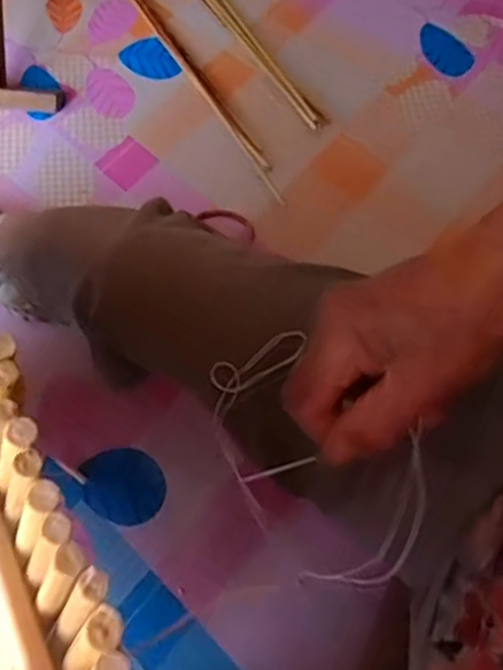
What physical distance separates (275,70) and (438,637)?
640 mm

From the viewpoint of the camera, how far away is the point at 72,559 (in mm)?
173

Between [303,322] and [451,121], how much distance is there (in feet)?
1.77

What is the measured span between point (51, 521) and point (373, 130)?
0.70 m

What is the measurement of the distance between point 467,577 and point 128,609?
0.37 m

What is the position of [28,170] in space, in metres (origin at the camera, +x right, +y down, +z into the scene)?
(-0.273, -0.200, 0.757)

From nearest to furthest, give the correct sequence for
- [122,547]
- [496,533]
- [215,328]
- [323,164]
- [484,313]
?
[484,313] → [496,533] → [215,328] → [122,547] → [323,164]

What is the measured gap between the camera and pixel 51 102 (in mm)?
750

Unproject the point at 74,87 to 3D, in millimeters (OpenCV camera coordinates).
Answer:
(-227, -317, 785)

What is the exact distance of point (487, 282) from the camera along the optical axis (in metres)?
0.27

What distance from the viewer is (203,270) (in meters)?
0.38

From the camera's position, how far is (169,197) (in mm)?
770

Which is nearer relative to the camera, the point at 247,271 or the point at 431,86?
the point at 247,271

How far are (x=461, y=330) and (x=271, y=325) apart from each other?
133 mm

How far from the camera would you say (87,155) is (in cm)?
76.6

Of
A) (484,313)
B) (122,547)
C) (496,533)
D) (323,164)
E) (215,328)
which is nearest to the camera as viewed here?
(484,313)

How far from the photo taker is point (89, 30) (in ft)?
2.65

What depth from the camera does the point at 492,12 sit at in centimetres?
81.6

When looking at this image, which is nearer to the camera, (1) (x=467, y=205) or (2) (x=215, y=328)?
(2) (x=215, y=328)

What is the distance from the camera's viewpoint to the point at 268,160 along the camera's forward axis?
30.27 inches

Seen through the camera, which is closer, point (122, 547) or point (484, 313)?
point (484, 313)

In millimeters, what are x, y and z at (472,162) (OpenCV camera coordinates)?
(263, -209, 798)

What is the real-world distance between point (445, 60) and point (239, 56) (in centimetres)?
25.5
